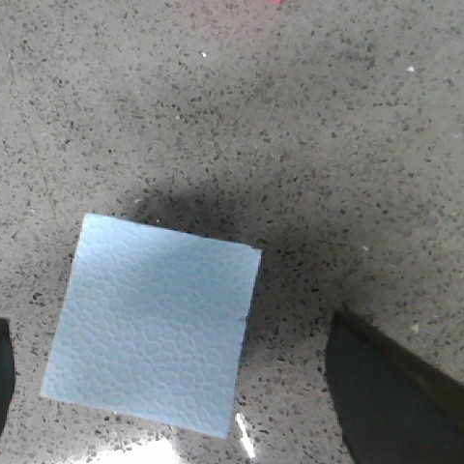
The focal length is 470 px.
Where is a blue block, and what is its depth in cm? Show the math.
Location: (149, 337)
Endpoints: (133, 415), (176, 231)
Size in the image = √((176 - 133)² + (415 - 231)²) = 189 px
Physical size ≈ 5.8 cm
Depth = focal length × physical size / size in the image = 470 × 5.8 / 189 = 14.4 cm
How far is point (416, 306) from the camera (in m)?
0.206
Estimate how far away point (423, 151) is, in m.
0.218
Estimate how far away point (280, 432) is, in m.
0.200
